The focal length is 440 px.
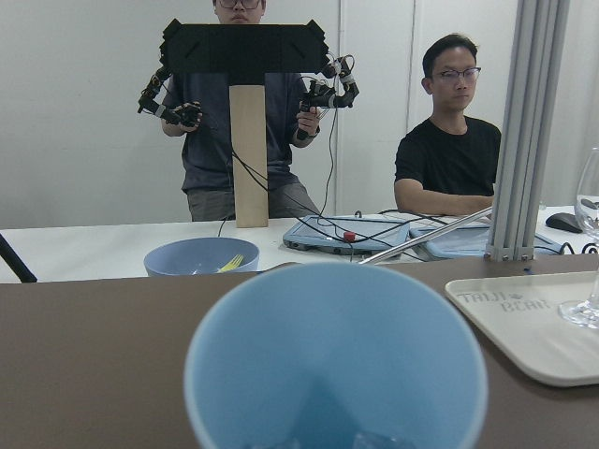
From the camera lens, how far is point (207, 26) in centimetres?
110.0

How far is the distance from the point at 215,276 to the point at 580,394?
0.46m

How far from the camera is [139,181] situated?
2.44m

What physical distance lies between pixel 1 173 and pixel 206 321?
267.0 centimetres

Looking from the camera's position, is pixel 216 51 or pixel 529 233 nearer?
pixel 529 233

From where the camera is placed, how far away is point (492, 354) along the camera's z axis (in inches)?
17.52

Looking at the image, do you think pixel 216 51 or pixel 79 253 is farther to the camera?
pixel 216 51

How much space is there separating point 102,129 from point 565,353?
7.890ft

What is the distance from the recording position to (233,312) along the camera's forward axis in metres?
0.18

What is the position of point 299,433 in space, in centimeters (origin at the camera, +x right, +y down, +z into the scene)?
(0.0, 9.6, 20.1)

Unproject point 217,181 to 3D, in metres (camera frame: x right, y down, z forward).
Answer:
(-0.297, -0.163, 1.570)

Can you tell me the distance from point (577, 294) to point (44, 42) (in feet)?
8.24

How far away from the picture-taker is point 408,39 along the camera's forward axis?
7.989 feet

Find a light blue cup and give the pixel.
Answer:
[336,366]

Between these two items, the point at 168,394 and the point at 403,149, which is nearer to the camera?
the point at 168,394

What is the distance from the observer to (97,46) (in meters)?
2.22

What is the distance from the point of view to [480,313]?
1.731 feet

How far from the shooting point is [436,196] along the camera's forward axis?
1.38 meters
